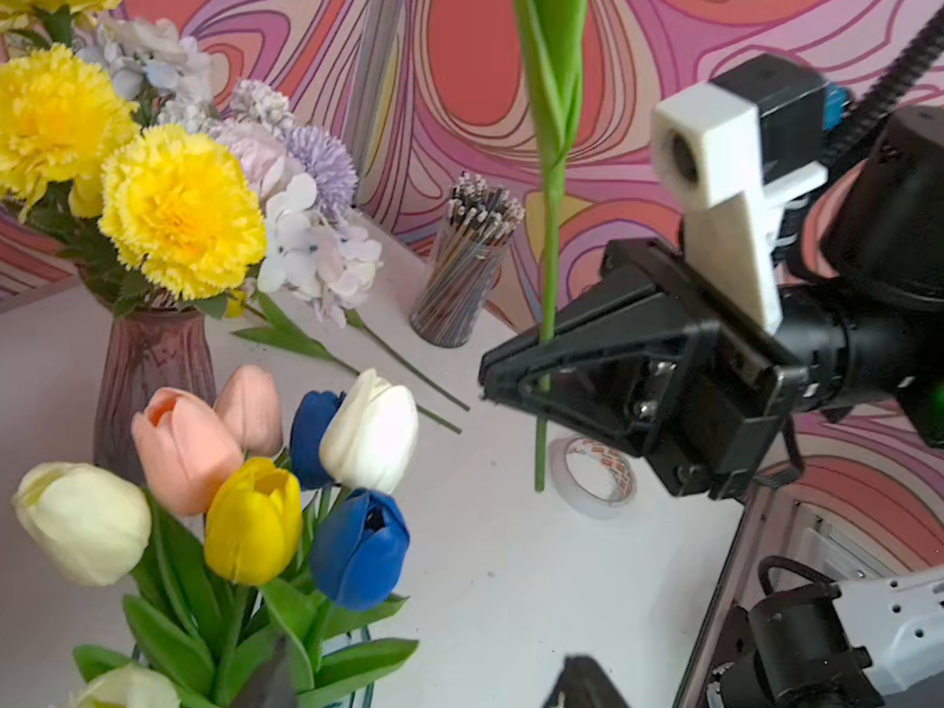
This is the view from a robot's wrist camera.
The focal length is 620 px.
Prompt: If the gripper pushed the purple vase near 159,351 sideways away from itself, which way would the purple vase slide, right or left, from the camera's view?
Response: Left.

Prompt: Would it be wrong to deny that the purple vase is to the left of the blue tulip near 355,558, from the camera's perspective?
Response: Yes.

Prompt: If a scanner read this picture from top to bottom, which of the blue tulip near 355,558 or the purple vase would get scanned last?
Response: The blue tulip.

Prompt: If the picture were mirrored top-to-bottom, would the artificial yellow tulip near 257,508 then sit nearer the bottom edge than the purple vase?
Response: No.

Prompt: Suppose a cable pulls the purple vase and the blue tulip near 355,558 toward the lens at the same speed. Does the purple vase arrive first?
Response: No.

Prompt: Gripper's trailing side when heading for the artificial yellow tulip near 257,508, camera view: right or left?
Response: Right.

